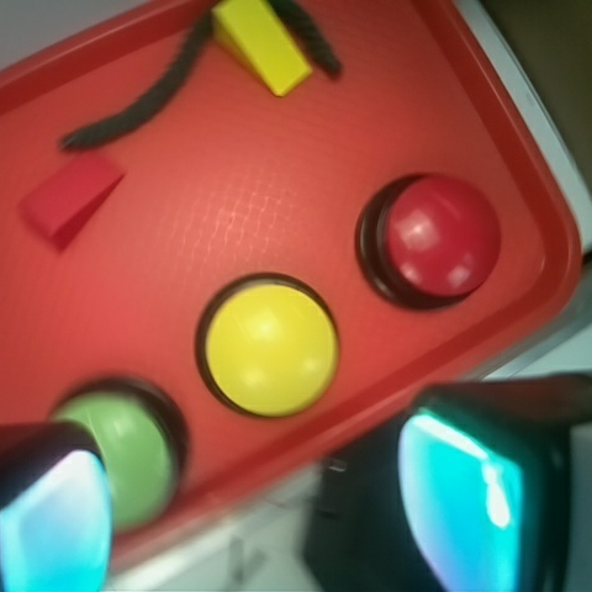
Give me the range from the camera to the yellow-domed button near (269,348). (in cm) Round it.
22 centimetres
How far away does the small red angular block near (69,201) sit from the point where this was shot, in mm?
246 millimetres
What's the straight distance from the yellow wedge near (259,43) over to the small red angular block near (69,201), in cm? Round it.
16 centimetres
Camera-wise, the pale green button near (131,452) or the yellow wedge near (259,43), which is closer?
the pale green button
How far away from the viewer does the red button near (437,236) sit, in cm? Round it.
23 centimetres
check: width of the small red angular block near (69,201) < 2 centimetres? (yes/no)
no
